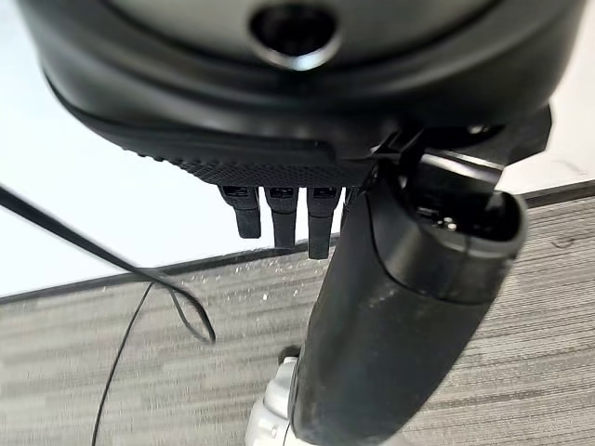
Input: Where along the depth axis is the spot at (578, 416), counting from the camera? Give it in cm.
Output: 58.3 cm.
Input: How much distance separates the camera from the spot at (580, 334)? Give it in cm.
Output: 61.5 cm.
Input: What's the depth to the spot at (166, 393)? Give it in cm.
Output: 69.7 cm.
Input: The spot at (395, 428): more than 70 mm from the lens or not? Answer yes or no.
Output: Yes.
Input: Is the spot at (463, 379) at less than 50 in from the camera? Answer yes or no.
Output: Yes.
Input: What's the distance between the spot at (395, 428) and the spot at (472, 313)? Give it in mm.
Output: 54 mm.
